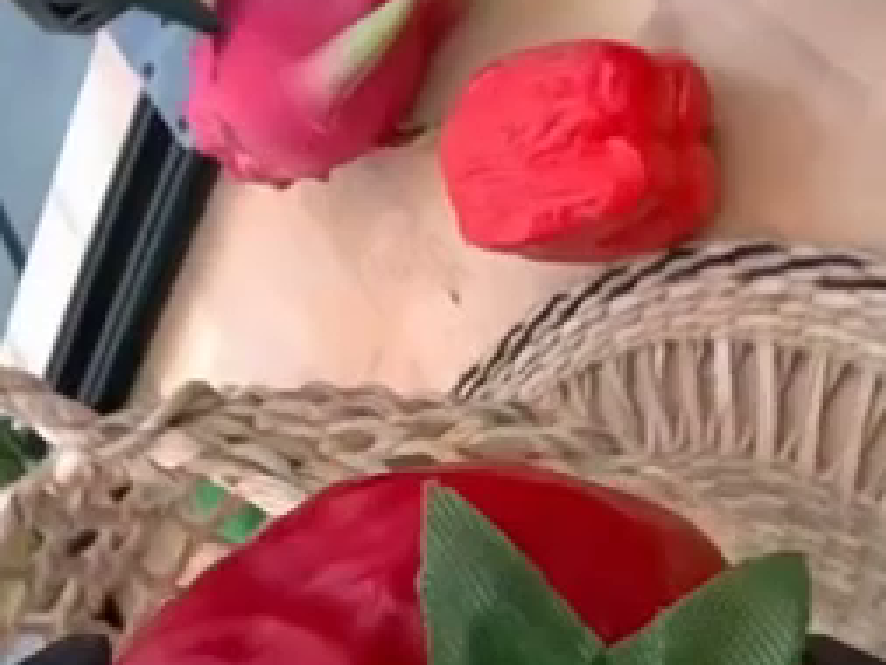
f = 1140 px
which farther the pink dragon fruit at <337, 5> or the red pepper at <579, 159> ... The pink dragon fruit.
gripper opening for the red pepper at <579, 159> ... 84 millimeters.
